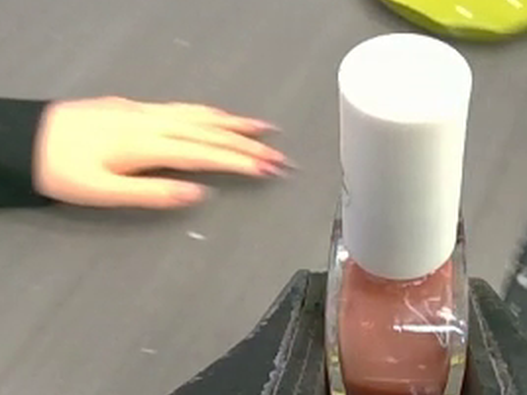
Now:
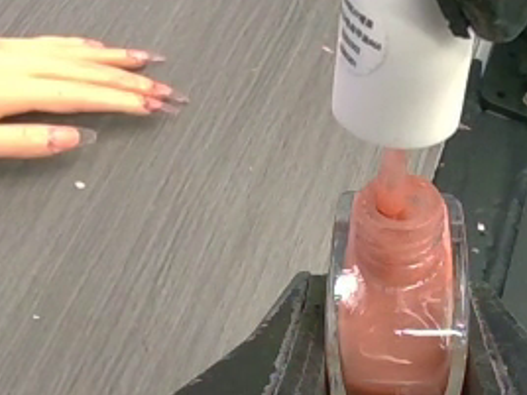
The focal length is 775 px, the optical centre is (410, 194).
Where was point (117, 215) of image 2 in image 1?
[226, 265]
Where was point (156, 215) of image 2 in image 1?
[261, 267]
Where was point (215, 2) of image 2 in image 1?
[326, 80]
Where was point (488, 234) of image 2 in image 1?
out of view
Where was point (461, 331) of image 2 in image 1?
on the gripper
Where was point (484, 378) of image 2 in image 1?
on the gripper
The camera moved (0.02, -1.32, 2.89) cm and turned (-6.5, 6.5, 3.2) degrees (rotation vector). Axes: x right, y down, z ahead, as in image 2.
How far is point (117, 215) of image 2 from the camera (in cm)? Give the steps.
Same point in image 1: (226, 265)
Lens distortion: small
Corrected for the turn = (226, 265) rotated by (6.5, -6.5, -3.2) degrees = (133, 191)
Parallax in y = 191 - 215 = -24 px
Pixels from centre = 191 - 194 = -3 px
Depth = (focal length * move down - pixels from centre * move ahead) / parallax = (775 * (-1.32) - (-3) * 2.89) / (-24) = (-1023 - (-8.67)) / (-24) = -1014.33 / (-24) = 42.3 cm
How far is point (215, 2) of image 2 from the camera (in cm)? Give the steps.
Same point in image 1: (326, 80)
Lens distortion: small
Corrected for the turn = (326, 80) rotated by (6.5, -6.5, -3.2) degrees = (223, -7)
Parallax in y = -7 - 2 = -9 px, too small to triangulate
Estimated depth ~ 52.5 cm
